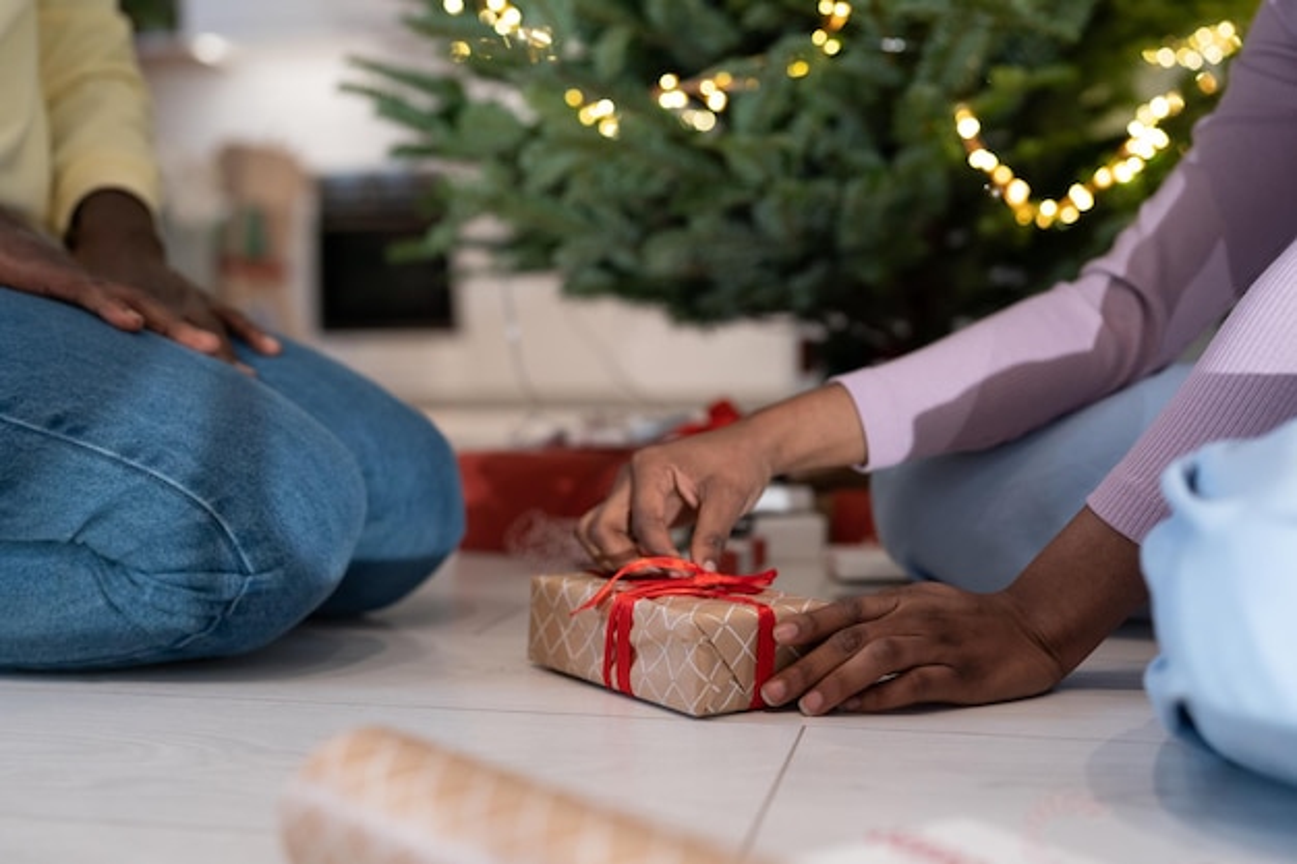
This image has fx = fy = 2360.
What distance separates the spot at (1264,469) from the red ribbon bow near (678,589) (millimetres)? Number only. 445
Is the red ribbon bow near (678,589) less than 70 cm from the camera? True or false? False.
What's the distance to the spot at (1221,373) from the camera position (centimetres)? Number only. 134.9
